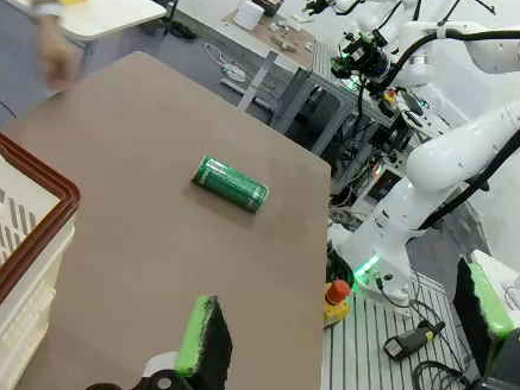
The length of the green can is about 0.13m.
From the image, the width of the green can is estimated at 0.06m.
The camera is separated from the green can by 0.74m.
